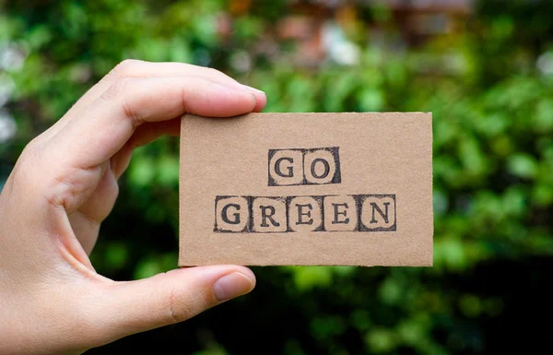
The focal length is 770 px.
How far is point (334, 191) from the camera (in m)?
0.260
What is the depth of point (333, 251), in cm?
26.0
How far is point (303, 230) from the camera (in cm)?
26.0
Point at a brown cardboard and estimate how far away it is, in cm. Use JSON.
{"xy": [306, 190], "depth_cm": 26.0}
